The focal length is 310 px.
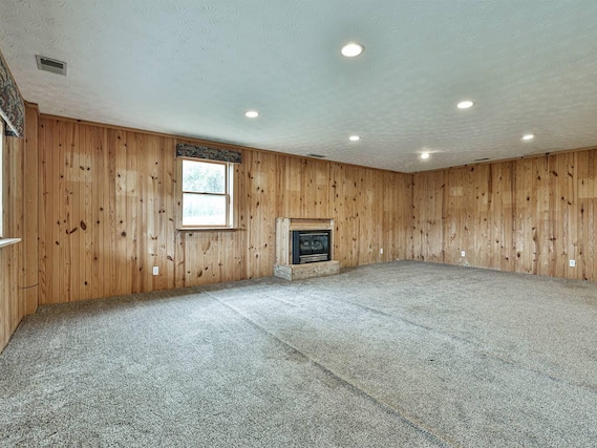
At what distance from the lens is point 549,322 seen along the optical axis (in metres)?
3.21

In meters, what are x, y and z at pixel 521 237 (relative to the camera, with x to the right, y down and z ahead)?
(4.55, 0.28, 6.21)

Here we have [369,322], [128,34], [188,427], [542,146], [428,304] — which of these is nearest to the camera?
[188,427]

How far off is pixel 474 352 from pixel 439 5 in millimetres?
2506

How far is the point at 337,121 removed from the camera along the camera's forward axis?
12.9ft

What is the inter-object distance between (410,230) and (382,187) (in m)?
1.54

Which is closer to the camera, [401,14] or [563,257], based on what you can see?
[401,14]

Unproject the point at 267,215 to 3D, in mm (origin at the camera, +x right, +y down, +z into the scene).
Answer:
(-581, -155, 5720)

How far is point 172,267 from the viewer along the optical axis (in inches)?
185

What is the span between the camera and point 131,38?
84.1 inches

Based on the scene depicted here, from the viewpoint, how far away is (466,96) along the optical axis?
309cm

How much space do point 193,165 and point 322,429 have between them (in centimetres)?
432

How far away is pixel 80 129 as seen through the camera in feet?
13.1

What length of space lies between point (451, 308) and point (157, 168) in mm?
4420

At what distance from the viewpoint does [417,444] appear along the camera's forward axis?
1493mm

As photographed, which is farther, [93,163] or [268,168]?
[268,168]

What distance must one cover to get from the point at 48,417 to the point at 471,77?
3.85m

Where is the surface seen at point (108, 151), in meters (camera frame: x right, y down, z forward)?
(-2.57, -0.98, 4.18)

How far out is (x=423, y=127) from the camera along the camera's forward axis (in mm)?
4168

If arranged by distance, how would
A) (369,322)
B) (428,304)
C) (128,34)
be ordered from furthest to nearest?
1. (428,304)
2. (369,322)
3. (128,34)

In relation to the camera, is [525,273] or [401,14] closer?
[401,14]

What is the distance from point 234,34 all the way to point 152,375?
2409 mm

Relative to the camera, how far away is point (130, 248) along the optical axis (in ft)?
14.3
